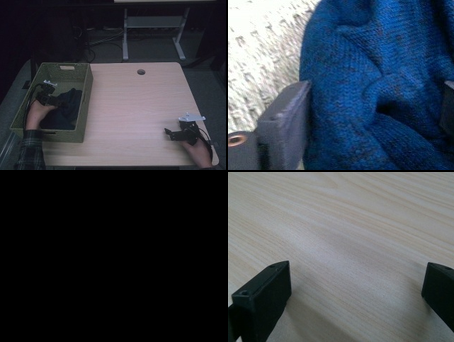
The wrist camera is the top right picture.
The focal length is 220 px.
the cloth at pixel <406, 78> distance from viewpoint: 95 mm
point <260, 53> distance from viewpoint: 155 mm
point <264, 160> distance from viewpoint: 69 mm
